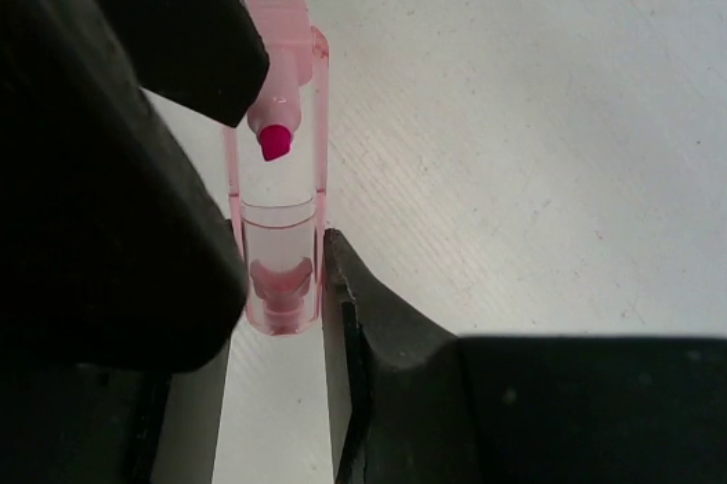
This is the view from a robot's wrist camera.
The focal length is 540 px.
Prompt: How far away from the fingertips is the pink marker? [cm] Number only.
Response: 4

